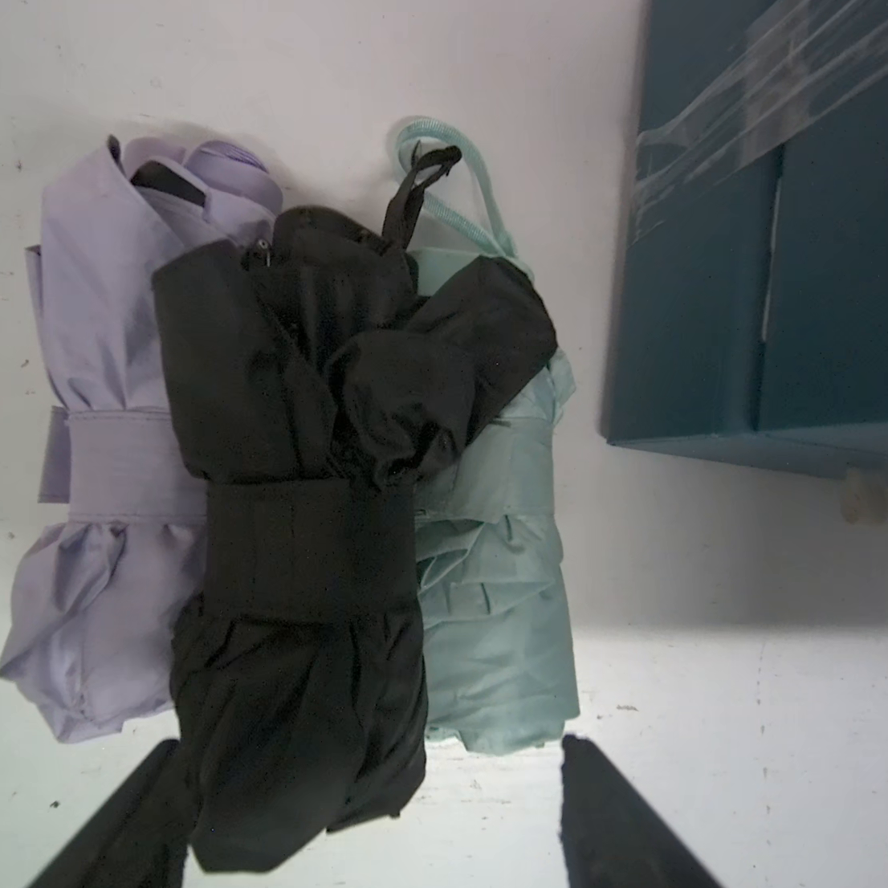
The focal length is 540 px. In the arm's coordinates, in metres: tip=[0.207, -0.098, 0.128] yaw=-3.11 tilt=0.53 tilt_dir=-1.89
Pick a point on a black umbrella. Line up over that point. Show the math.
Black umbrella: at (295, 486)
Spot straight below the gripper: (357, 687)
Gap right in the picture ≈ -0.016 m
Gap up in the picture ≈ 0.046 m
Picture right, in the arm's axes = (cos(yaw), sin(yaw)) = (cos(-3.11), sin(-3.11)) = (-1.000, -0.032)
Picture up, in the arm's axes = (-sin(yaw), cos(yaw)) = (0.032, -1.000)
Move = gap right · picture right + gap up · picture up = -0.016 · (-1.000, -0.032) + 0.046 · (0.032, -1.000) = (0.017, -0.045) m
Goal = tip + move = (0.207, -0.098) + (0.017, -0.045) = (0.224, -0.143) m
Distance to move = √(0.017² + (-0.045)²) = 0.048 m
Lined up to begin with (within 0.02 m)? 0.048 ≥ 0.02, so no
